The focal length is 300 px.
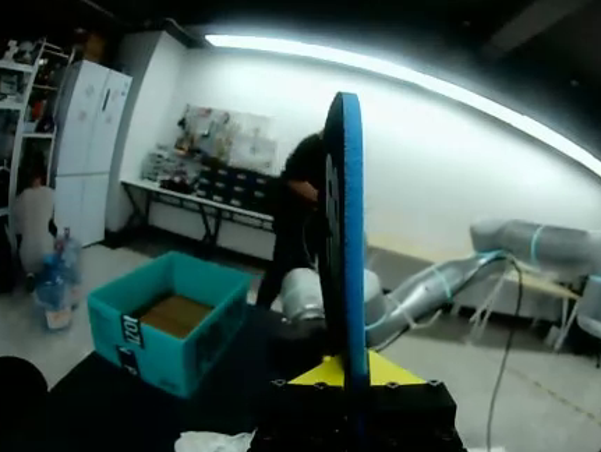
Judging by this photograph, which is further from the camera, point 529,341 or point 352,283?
point 529,341

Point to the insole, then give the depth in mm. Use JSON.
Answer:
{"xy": [352, 304], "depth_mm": 91}

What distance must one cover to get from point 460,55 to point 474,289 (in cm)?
274.4

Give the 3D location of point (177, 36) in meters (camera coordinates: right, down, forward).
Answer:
(-1.671, -2.343, 2.930)

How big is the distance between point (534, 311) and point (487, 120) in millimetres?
2671

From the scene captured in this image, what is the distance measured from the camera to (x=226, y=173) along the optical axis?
2908mm

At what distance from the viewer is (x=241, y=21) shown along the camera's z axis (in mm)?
2679

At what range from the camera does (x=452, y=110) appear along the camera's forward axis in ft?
9.34

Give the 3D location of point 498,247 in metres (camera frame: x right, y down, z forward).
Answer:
(0.438, 0.045, 0.549)

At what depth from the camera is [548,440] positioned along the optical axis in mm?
1062

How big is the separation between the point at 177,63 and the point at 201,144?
1.25 m

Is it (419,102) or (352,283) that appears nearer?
(352,283)

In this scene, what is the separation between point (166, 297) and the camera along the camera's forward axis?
88.0 cm

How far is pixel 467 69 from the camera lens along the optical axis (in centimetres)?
243.0

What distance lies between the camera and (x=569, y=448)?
2.987 ft

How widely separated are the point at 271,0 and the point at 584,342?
19.495 feet

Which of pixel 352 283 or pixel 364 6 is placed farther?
pixel 364 6

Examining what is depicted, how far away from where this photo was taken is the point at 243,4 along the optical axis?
2.63 meters
